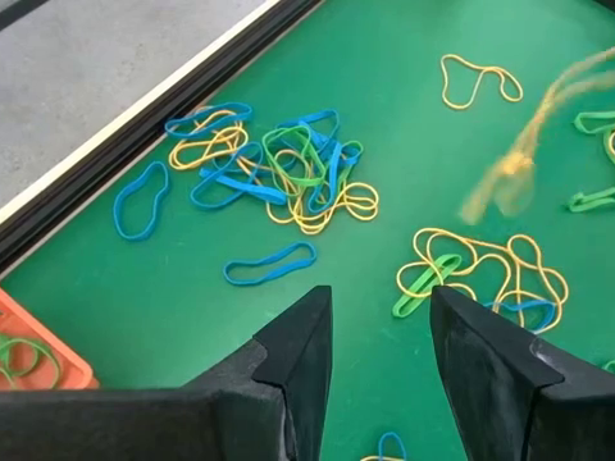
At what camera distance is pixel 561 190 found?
398mm

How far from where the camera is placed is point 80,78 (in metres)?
1.46

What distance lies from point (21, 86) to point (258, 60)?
53.83 inches

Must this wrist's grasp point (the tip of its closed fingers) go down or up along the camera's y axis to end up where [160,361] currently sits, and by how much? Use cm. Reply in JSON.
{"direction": "down", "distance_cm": 7.9}

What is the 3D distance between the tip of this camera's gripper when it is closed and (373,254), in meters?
0.26

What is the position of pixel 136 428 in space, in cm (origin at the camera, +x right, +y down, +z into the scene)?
(-1.5, 1.7, 3.7)

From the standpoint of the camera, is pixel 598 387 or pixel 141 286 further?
pixel 141 286

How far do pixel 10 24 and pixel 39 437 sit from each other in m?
1.96

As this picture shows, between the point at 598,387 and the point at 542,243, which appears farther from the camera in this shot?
the point at 542,243

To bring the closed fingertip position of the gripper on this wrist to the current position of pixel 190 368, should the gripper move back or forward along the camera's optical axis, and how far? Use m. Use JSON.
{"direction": "forward", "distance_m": 0.211}

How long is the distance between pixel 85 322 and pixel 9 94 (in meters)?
1.45

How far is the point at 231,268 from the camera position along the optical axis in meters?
0.35

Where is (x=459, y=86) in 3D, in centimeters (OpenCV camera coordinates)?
(16.8, -15.9, 44.5)

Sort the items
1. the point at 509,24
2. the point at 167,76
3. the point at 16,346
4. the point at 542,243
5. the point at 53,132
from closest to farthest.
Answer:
1. the point at 16,346
2. the point at 542,243
3. the point at 509,24
4. the point at 53,132
5. the point at 167,76

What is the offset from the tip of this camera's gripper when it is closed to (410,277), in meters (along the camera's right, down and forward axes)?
(0.070, 0.021, 0.246)

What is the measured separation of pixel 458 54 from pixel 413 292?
0.29 meters

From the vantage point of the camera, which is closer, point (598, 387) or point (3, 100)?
point (598, 387)

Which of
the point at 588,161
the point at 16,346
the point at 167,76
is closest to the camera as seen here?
the point at 16,346

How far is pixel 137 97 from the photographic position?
1.44m

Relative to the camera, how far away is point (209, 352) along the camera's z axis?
324mm

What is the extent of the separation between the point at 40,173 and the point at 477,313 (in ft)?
4.91

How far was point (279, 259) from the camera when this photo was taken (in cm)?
35.6

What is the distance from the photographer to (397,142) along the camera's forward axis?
0.41 meters

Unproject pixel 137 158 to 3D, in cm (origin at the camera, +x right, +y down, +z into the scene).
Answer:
(-15.2, -6.5, 38.7)

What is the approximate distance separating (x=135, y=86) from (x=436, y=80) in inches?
50.57

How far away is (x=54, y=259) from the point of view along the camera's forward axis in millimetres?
349

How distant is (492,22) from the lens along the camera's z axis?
49.0cm
